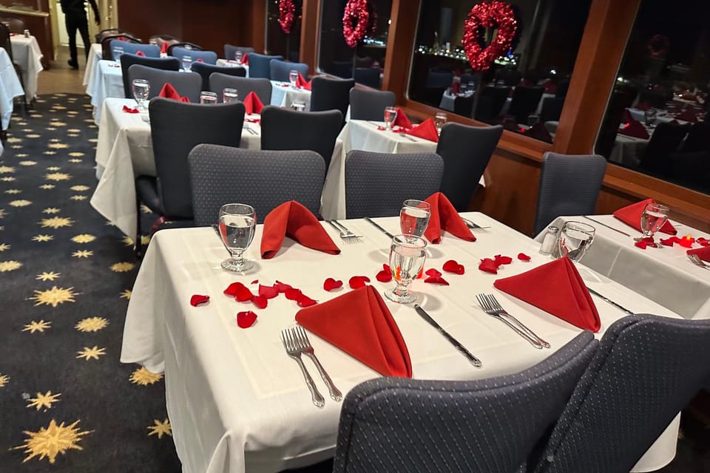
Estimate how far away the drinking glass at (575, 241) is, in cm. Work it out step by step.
Opposite edges: (583, 222), (572, 260)
Actual span parallel to the image plane: about 10.9 cm
Span in pixels = sqrt((583 - 572)^2 + (260 - 222)^2) = 40 px
Focal length: about 480 px
Distance from the camera = focal length * actual span / span in pixels = 480 * 10.9 / 40 = 130.8 cm
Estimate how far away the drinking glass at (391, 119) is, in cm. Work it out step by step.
Opposite edges: (389, 106), (389, 129)
Actual span parallel to the image plane: about 15.9 cm
Span in pixels = 129 - 106 = 23 px
Distance from the camera = focal length * actual span / span in pixels = 480 * 15.9 / 23 = 331.8 cm
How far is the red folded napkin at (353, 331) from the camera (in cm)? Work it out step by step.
Opposite edges: (300, 309), (411, 377)
Actual span parallel to the image plane: about 23.9 cm
Span in pixels = sqrt((411 - 300)^2 + (377 - 309)^2) = 130 px
Distance from the camera = focal length * actual span / span in pixels = 480 * 23.9 / 130 = 88.2 cm
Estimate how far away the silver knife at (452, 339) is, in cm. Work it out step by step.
Opposite edges: (414, 305), (480, 366)
Actual span parallel to the image plane: about 17.8 cm
Span in pixels = sqrt((480 - 414)^2 + (366 - 305)^2) = 90 px
Distance from the camera = focal length * actual span / span in pixels = 480 * 17.8 / 90 = 94.9 cm
